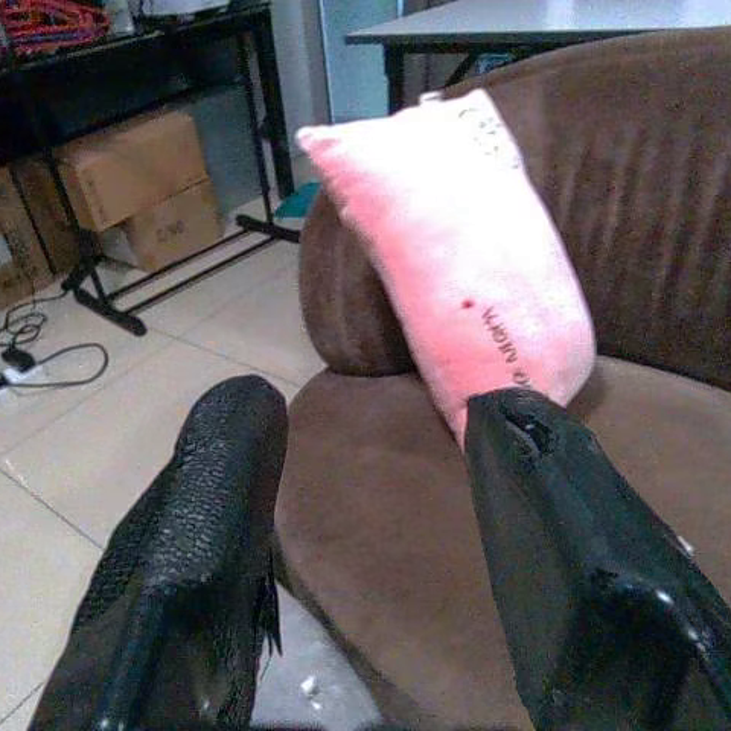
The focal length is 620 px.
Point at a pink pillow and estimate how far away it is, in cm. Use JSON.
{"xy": [460, 258], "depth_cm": 59.8}
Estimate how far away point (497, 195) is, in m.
0.626
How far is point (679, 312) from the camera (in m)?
0.728
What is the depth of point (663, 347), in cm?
75.9
